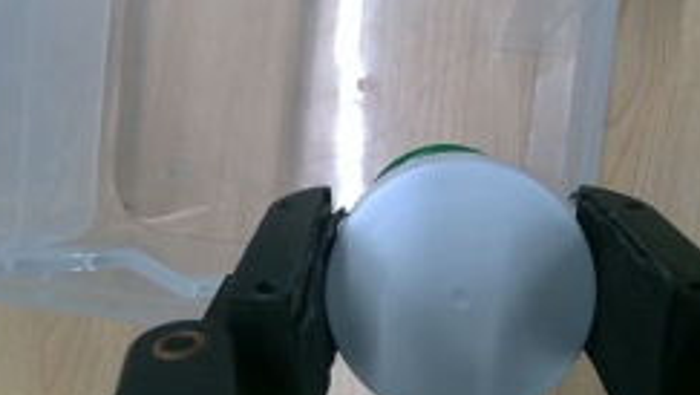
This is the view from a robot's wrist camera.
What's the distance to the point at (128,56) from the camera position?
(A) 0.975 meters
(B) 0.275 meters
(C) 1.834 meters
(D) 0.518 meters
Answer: (B)
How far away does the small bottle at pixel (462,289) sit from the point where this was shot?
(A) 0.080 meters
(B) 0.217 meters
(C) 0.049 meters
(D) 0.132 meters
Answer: (A)
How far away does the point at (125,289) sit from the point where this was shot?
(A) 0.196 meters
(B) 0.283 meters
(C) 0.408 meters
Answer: (B)
